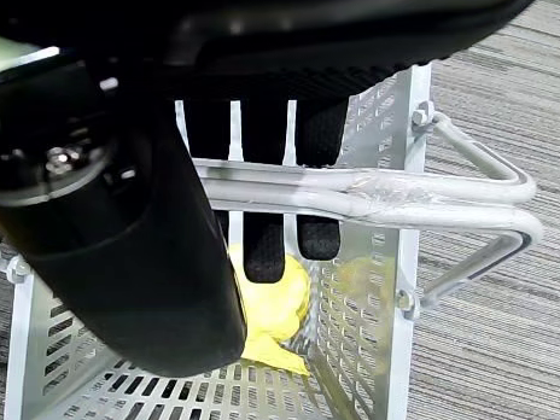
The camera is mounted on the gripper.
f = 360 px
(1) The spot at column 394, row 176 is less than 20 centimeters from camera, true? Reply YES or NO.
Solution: YES
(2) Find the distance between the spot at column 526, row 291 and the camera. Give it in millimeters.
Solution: 664 millimeters
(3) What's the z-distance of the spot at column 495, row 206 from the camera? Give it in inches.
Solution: 4.5 inches
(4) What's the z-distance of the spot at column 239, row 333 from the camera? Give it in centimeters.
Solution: 10.8 centimeters
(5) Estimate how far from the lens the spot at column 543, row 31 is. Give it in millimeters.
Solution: 891 millimeters
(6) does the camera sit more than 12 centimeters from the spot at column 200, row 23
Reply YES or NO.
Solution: NO
